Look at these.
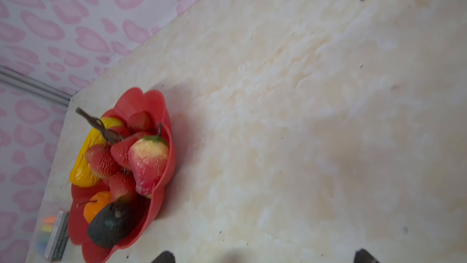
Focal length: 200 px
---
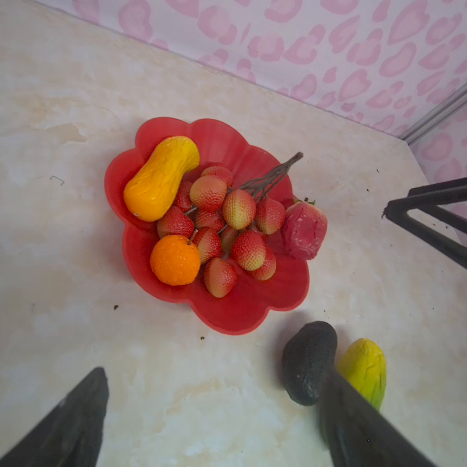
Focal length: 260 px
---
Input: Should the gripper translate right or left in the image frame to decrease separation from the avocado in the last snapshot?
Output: Right.
